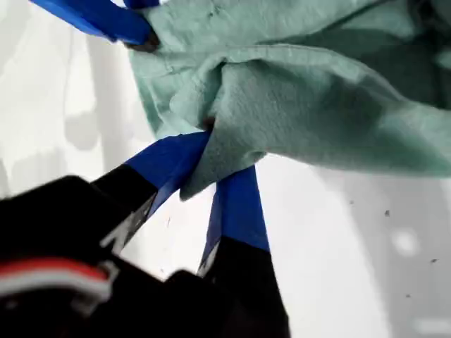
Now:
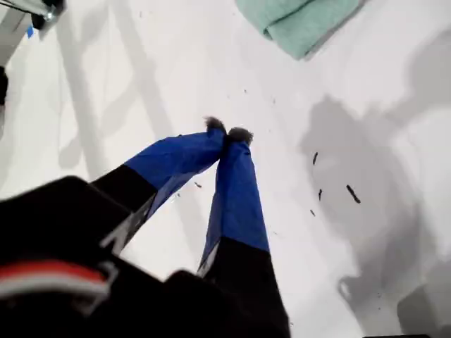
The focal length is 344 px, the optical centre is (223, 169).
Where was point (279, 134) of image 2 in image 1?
[379, 308]
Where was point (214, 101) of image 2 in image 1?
[302, 218]
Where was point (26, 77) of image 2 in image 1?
[40, 21]
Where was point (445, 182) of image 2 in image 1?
out of view
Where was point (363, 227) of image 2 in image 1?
out of view
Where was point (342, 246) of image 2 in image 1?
out of view
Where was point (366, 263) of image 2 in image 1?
out of view
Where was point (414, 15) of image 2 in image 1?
out of view
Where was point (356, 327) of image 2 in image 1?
out of view
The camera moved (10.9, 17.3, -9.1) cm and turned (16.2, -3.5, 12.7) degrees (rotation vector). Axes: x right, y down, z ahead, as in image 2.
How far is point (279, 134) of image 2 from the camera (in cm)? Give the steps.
Same point in image 1: (379, 308)
Lens distortion: small
With the camera's turn undone = (379, 308) rotated by (-16.2, 3.5, -12.7) degrees = (478, 395)
Parallax in y = 395 - 134 = 261 px
Pixels from centre = 395 - 169 = 226 px
Depth = (focal length * move down - pixels from centre * move ahead) / parallax = (344 * 17.3 - 226 * (-9.1)) / 261 = (5951.2 - (-2056.6)) / 261 = 8007.8 / 261 = 30.7 cm
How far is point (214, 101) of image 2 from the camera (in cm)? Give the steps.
Same point in image 1: (302, 218)
Lens distortion: small
With the camera's turn undone = (302, 218) rotated by (-16.2, 3.5, -12.7) degrees = (353, 302)
Parallax in y = 302 - 101 = 201 px
Pixels from centre = 302 - 169 = 133 px
Depth = (focal length * move down - pixels from centre * move ahead) / parallax = (344 * 17.3 - 133 * (-9.1)) / 201 = (5951.2 - (-1210.3)) / 201 = 7161.5 / 201 = 35.6 cm
